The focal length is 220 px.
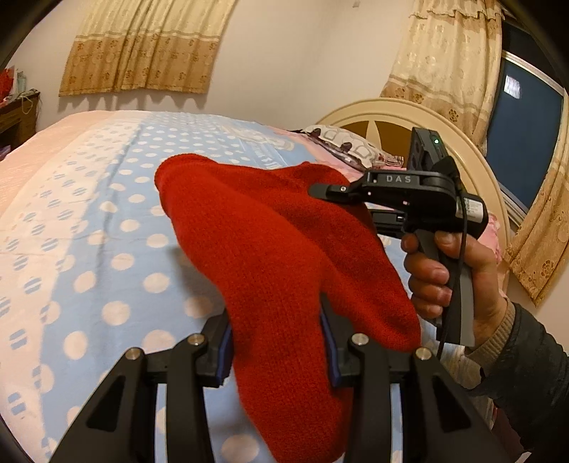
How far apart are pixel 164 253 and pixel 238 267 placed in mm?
198

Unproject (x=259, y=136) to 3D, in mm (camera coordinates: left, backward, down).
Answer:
(86, -900, -484)

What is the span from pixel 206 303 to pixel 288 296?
150mm

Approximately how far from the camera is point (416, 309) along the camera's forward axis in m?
0.162

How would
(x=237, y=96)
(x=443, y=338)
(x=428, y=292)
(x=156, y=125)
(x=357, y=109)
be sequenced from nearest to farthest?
(x=443, y=338) < (x=428, y=292) < (x=156, y=125) < (x=357, y=109) < (x=237, y=96)

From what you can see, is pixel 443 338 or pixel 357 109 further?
pixel 357 109

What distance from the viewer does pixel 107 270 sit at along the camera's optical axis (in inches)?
7.62

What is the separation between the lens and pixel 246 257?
3.85 inches

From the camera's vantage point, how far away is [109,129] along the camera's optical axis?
1.695 ft

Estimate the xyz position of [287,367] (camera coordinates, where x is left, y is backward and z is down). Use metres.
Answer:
(-0.004, -0.078, 0.050)

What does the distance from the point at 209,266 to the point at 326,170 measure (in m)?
0.153

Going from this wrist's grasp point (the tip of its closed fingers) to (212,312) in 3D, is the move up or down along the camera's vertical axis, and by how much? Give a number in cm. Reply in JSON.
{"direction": "down", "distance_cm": 3.6}

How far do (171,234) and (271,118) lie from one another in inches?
88.87

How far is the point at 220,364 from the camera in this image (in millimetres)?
67

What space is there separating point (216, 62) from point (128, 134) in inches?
65.02

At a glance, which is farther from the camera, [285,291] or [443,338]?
[443,338]

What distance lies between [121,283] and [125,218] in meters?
0.123

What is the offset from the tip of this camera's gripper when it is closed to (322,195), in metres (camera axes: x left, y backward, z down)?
(-0.037, -0.046, -0.074)

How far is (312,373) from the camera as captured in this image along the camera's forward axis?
0.247 feet

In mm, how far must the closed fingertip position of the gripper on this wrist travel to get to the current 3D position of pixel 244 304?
43

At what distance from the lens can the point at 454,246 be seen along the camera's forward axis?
14.2 cm

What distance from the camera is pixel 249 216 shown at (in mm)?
111

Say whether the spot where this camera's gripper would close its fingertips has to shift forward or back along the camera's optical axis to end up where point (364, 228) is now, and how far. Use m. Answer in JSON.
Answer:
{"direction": "forward", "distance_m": 0.031}

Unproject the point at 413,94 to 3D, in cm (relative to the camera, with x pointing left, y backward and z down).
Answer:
(-86.8, -95.0, -95.1)

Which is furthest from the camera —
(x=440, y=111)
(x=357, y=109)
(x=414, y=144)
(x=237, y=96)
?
(x=237, y=96)

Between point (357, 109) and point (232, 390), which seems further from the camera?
point (357, 109)

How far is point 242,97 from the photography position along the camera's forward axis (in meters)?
1.812
